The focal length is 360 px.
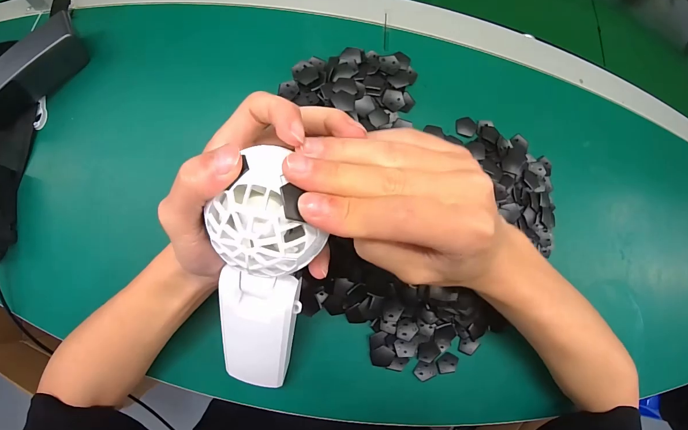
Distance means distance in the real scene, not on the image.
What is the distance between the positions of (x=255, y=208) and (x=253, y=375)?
0.146 m

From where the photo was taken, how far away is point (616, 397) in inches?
7.75

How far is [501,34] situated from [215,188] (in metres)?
0.328

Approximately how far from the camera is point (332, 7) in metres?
0.289

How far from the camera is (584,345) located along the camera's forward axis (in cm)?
19.7

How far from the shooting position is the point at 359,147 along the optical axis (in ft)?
0.525

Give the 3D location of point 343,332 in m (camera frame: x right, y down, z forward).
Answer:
(0.000, 0.092, 0.267)

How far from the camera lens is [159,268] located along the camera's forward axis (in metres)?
0.195

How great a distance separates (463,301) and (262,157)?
186 millimetres

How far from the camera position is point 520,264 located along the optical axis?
7.84 inches

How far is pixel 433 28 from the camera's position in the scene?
299mm

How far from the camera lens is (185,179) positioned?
138 mm

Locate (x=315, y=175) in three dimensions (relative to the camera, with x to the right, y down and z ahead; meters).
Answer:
(-0.011, -0.016, 0.142)

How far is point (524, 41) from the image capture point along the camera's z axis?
1.031ft

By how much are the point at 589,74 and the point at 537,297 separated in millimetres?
291

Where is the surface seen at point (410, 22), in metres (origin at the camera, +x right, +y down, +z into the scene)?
(0.062, -0.181, 0.298)

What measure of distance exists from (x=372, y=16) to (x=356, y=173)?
22.4cm
